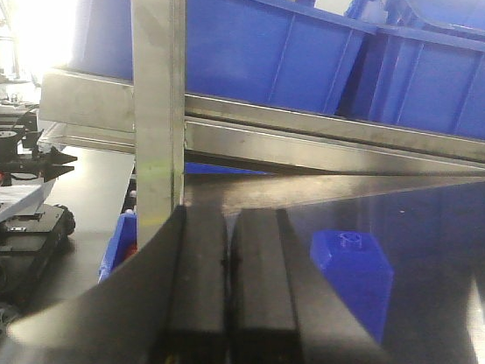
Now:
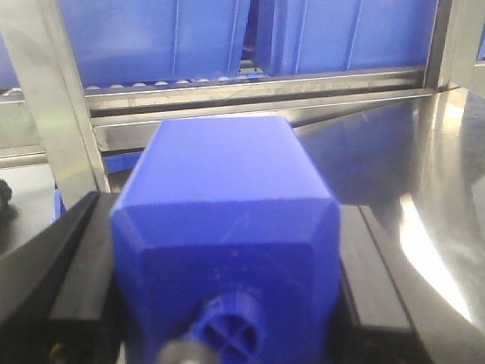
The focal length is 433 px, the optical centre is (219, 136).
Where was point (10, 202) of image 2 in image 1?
[70, 236]
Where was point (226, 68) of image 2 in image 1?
[322, 109]
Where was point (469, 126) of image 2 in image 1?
out of view
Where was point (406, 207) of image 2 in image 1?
out of view
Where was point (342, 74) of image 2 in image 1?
[448, 136]
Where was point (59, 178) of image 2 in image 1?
[141, 165]
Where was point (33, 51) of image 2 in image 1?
[153, 31]
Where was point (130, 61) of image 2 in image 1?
[230, 79]
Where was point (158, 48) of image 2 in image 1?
[259, 72]
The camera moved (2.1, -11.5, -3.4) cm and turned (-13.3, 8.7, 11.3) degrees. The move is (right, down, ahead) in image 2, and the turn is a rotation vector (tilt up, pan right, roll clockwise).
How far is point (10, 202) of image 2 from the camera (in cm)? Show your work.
Match in image 1: (70, 236)
Lens distortion: small
Corrected for the turn = (70, 236) rotated by (13.3, -8.7, -11.3) degrees = (13, 172)
Parallax in y = 172 - 202 = -30 px
Pixels from centre = 172 - 136 = 36 px
Depth = (focal length · move down - pixels from centre · move ahead) / parallax = (433 · (-11.5) - 36 · (-3.4)) / (-30) = (-4979.5 - (-122.4)) / (-30) = -4857.1 / (-30) = 161.9 cm
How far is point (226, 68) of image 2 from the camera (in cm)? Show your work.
Match in image 1: (322, 109)
Lens distortion: small
Corrected for the turn = (322, 109) rotated by (13.3, -8.7, -11.3) degrees = (240, -7)
Parallax in y = -7 - 68 = -75 px
Pixels from centre = -7 - 136 = -143 px
Depth = (focal length · move down - pixels from centre · move ahead) / parallax = (433 · (-11.5) - (-143) · (-3.4)) / (-75) = (-4979.5 - 486.2) / (-75) = -5465.7 / (-75) = 72.9 cm
